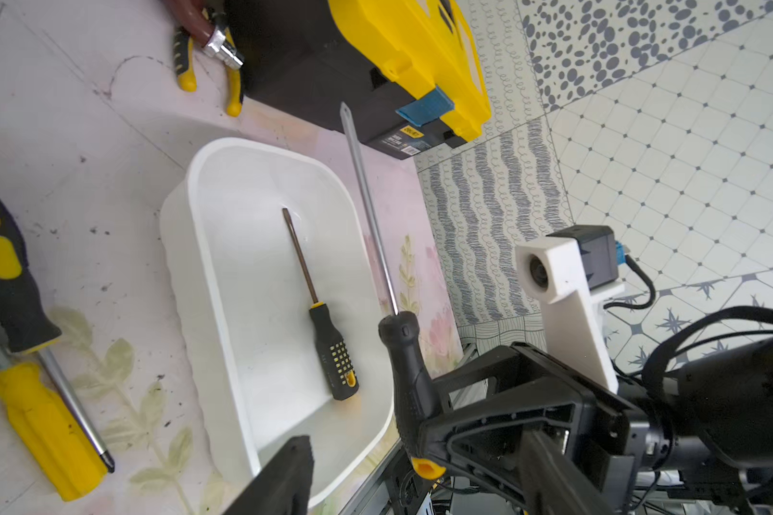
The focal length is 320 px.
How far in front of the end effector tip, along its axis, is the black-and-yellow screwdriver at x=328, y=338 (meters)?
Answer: Around 0.198 m to go.
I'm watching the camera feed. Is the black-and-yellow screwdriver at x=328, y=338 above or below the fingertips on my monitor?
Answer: The black-and-yellow screwdriver at x=328, y=338 appears above the fingertips in the frame.
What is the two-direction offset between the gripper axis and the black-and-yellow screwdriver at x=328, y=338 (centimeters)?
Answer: It's 8.8 cm left and 11.6 cm down in the gripper's frame.
